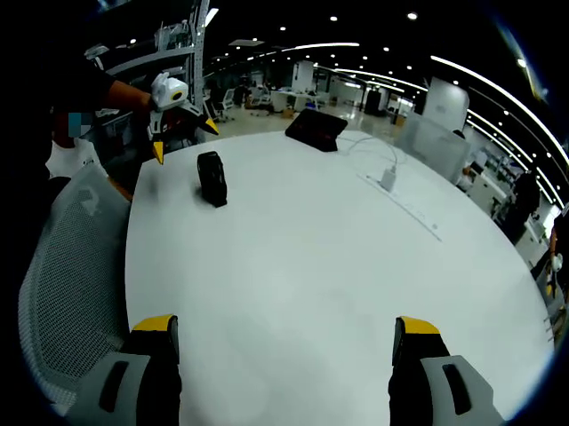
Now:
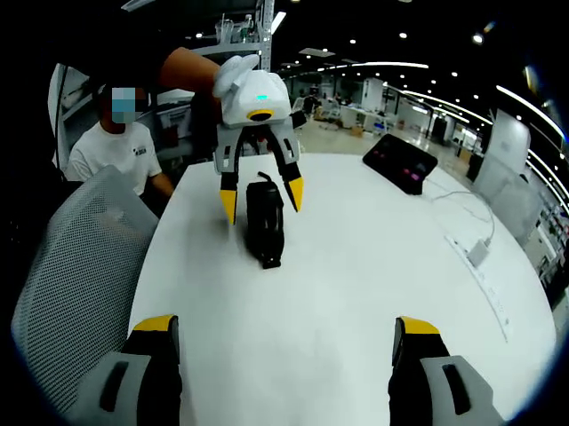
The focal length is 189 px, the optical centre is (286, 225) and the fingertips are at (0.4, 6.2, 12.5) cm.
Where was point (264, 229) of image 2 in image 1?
[212, 178]
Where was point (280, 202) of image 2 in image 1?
[220, 161]
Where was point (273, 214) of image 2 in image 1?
[217, 169]
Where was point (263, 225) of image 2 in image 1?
[211, 176]
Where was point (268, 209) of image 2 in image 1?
[213, 165]
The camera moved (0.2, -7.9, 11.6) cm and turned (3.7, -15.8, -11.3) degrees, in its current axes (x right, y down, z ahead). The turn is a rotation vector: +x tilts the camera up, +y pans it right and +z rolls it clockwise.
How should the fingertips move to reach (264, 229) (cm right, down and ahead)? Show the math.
Same point in image 1: (212, 178)
Lens distortion: too large to triangulate
Depth ≈ 23.4 cm
Right of the camera = (x − centre x) × depth ÷ focal length = (264 − 286) × 23.4 ÷ 189 = -2.7 cm
Down from the camera = (y − centre y) × depth ÷ focal length = (229 − 225) × 23.4 ÷ 189 = 0.5 cm
Offset = (right, down, depth) − fingertips = (-2.7, 0.5, 23.4) − (0.4, 6.2, 12.5) = (-3.1, -5.7, 10.9) cm
Is that point where the fingertips would close? no
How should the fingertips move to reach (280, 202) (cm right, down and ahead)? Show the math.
Same point in image 1: (220, 161)
Lens distortion: too large to triangulate
Depth ≈ 23.1 cm
Right of the camera = (x − centre x) × depth ÷ focal length = (280 − 286) × 23.1 ÷ 189 = -0.7 cm
Down from the camera = (y − centre y) × depth ÷ focal length = (202 − 225) × 23.1 ÷ 189 = -2.8 cm
Offset = (right, down, depth) − fingertips = (-0.7, -2.8, 23.1) − (0.4, 6.2, 12.5) = (-1.1, -9.0, 10.6) cm
Is that point where the fingertips would close? no
